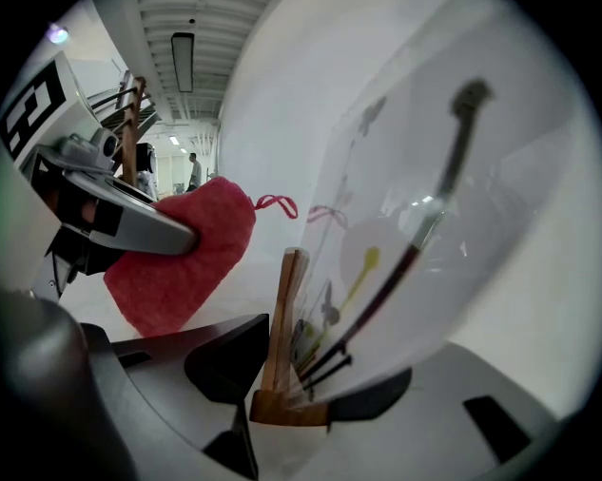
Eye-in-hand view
Of point [310, 182] and point [324, 185], the one nearer the lens is point [324, 185].
In camera coordinates, point [175, 235] has a depth of 90 millimeters.
In this photo, of point [191, 231] and point [239, 325], the more distant one is point [191, 231].
The camera sees the cloth at pixel [186, 283] at a depth of 102 millimeters.
The segment joining the cloth at pixel [186, 283] and point [191, 231] has a length of 45 millimeters.
From the lens, point [187, 231] is about 98 millimeters away.
Point [219, 198] sits 109 millimeters from the camera.
